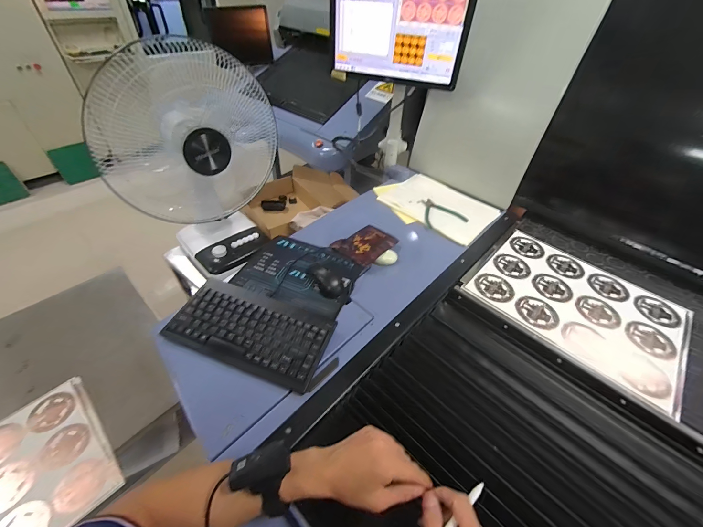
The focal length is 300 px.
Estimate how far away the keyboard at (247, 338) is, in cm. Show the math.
Edge pixels: (177, 312), (318, 367)
Actual size: about 29.1 cm
Size in pixels = sqrt((318 - 177)^2 + (367 - 312)^2) = 151 px
Depth = focal length * actual size / size in pixels = 300 * 29.1 / 151 = 57.8 cm
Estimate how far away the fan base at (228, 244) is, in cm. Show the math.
Edge pixels: (193, 263), (246, 216)
Actual size: about 25.6 cm
Size in pixels = sqrt((246 - 193)^2 + (263 - 216)^2) = 71 px
Depth = focal length * actual size / size in pixels = 300 * 25.6 / 71 = 108.2 cm
